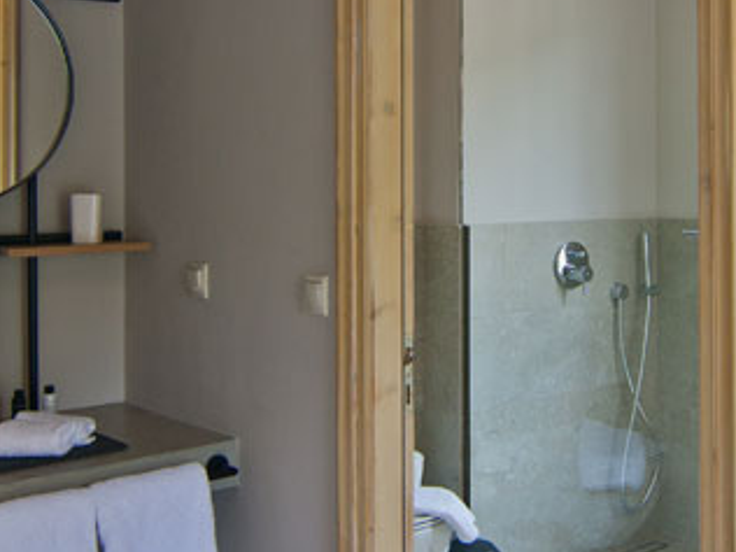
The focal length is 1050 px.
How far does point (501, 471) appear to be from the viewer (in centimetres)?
340

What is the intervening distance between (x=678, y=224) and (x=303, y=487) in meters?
1.77

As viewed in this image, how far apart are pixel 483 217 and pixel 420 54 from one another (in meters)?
0.61

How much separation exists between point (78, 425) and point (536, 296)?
5.15 feet

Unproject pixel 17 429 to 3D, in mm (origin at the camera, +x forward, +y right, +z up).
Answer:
(2392, -736, -319)

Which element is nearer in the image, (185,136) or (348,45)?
(348,45)

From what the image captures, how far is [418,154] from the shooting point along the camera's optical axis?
348 cm

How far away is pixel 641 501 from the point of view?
363 cm

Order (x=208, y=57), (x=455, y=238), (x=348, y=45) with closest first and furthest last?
1. (x=348, y=45)
2. (x=208, y=57)
3. (x=455, y=238)

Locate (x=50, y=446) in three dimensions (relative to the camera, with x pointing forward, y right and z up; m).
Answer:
(2.35, -0.66, -0.35)

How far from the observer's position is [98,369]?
2.97 m

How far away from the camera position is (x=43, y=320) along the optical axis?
2.87m

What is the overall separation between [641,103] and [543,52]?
40 centimetres

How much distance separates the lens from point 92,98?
114 inches

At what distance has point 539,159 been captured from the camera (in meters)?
3.42

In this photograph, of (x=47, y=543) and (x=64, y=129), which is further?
(x=64, y=129)

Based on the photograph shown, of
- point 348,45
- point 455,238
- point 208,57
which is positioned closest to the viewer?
point 348,45

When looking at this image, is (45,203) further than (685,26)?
No

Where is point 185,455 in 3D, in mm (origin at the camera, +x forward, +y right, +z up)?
(2437, -394, -389)

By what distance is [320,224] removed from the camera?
7.25 feet

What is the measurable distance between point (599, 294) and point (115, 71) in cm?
170

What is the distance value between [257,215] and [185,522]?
67 cm

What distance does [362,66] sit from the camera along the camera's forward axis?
2045 millimetres
